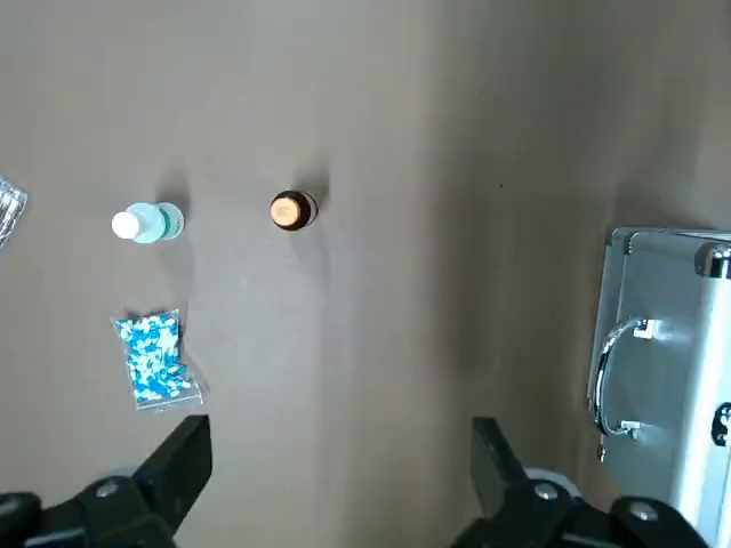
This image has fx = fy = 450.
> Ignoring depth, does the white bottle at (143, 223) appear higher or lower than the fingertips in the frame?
Higher.
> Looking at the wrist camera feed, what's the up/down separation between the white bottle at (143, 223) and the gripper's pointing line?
7.1 centimetres up.
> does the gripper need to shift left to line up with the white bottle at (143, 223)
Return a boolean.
True
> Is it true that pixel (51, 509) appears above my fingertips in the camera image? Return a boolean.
False.
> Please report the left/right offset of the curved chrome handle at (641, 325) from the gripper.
24.3 centimetres right.
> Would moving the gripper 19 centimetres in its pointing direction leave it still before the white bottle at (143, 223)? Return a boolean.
True
